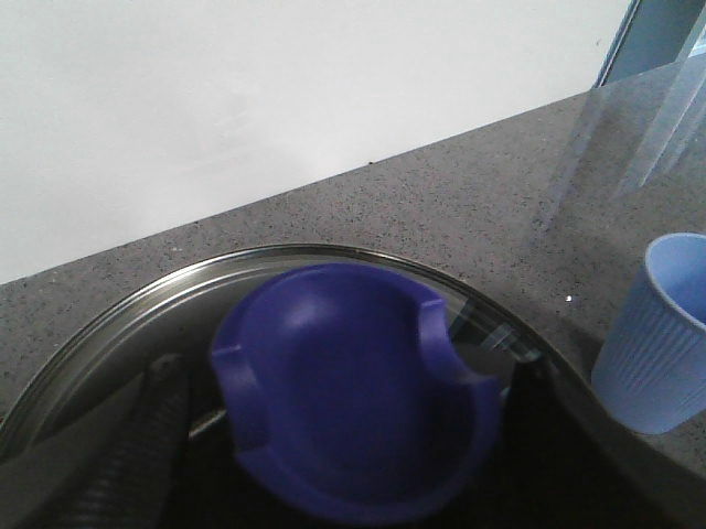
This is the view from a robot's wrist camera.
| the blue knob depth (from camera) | 121 millimeters |
